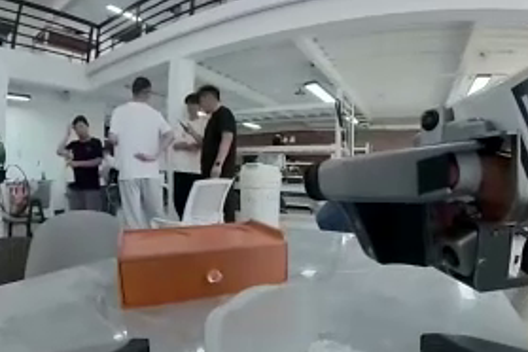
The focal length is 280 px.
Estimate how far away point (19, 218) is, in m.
2.273
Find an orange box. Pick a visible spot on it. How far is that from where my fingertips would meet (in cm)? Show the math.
Where the fingertips would meet: at (303, 330), depth ≈ 11.0 cm
Orange box: at (169, 265), depth ≈ 34.3 cm
Ahead = object depth − fingertip depth = 34.3 − 11.0 = 23.3 cm
Right of the fingertips ≈ -15.4 cm
Down from the fingertips ≈ 3.1 cm
Straight-line distance = √(ahead² + right² + down²) = √(23.3² + (-15.4)² + 3.1²) = 28.1 cm
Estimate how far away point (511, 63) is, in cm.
317.0
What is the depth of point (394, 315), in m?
0.334
